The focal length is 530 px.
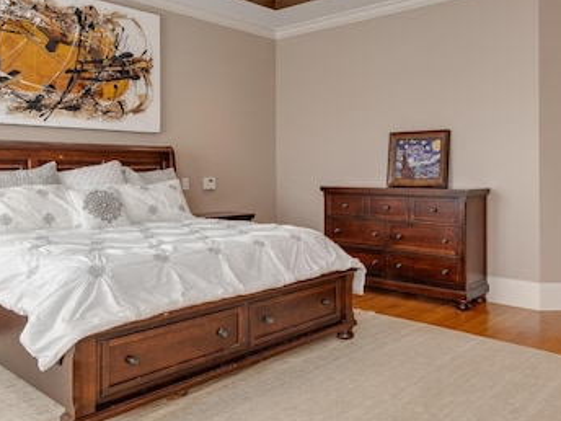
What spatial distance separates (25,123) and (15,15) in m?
0.81

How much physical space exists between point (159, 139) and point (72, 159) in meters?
0.90

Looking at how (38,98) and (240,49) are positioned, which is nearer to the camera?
(38,98)

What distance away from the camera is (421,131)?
490 centimetres

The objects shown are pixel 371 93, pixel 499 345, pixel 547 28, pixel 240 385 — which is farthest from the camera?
pixel 371 93

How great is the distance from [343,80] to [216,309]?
3.46 m

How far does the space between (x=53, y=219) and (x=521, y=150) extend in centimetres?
360

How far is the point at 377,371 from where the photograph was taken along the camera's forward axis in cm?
304

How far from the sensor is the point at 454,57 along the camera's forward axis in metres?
4.63

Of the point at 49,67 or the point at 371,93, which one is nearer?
the point at 49,67

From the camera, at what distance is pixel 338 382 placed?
290cm

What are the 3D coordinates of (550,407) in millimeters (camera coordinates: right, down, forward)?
(1289, 929, 2532)

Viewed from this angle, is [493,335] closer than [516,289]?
Yes

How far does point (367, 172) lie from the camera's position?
5.40 m

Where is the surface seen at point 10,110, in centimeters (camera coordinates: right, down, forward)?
(-203, -77, 415)

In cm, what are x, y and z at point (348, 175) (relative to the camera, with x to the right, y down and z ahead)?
(73, -38, 559)

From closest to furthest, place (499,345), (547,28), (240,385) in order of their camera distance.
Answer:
(240,385), (499,345), (547,28)

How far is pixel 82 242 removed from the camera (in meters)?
3.04

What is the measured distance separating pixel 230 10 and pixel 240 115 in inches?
43.7

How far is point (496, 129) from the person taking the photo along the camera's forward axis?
4412 millimetres

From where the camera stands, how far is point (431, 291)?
441 cm

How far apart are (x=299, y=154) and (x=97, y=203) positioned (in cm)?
280

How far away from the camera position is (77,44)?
443 cm
